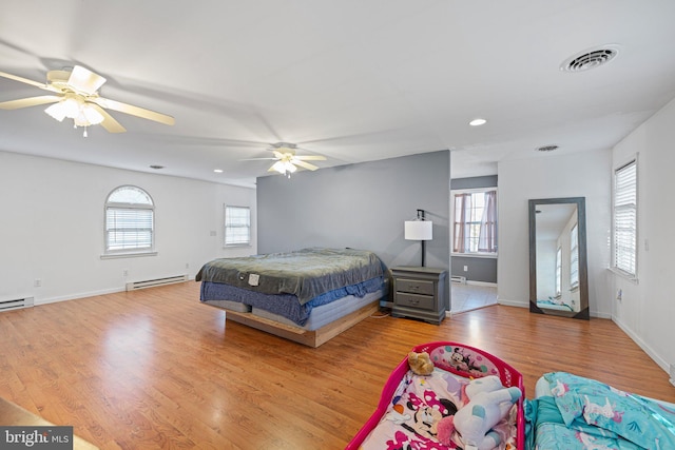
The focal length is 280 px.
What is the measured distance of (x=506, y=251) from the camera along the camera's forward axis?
4.82 meters

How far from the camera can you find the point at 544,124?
3.18 metres

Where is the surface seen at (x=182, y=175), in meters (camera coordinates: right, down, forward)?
(-3.59, -1.15, 6.53)

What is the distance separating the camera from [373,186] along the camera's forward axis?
496 cm

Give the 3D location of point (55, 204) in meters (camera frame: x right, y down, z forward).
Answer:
(-4.91, -0.35, 4.89)

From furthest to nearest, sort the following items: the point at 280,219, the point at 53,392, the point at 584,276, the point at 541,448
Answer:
the point at 280,219 > the point at 584,276 > the point at 53,392 > the point at 541,448

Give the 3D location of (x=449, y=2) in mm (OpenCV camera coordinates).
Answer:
(580, -1148, 1451)

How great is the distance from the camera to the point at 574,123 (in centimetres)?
313

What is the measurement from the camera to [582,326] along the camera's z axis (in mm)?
3822

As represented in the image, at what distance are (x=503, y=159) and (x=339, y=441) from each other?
480cm

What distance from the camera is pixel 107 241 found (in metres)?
5.57

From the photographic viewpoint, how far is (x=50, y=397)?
2203 mm

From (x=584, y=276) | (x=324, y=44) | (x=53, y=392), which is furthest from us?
(x=584, y=276)

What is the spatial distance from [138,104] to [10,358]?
9.36ft

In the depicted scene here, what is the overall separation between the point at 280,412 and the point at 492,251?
5775mm

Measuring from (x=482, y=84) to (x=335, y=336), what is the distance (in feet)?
9.97

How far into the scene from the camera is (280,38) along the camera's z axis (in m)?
1.73

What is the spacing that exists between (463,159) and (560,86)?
2628 mm

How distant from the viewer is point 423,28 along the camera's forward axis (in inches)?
64.7

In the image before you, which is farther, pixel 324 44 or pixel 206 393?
pixel 206 393

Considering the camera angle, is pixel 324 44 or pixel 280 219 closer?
pixel 324 44

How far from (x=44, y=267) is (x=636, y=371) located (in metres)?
8.09

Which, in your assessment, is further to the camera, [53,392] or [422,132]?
[422,132]
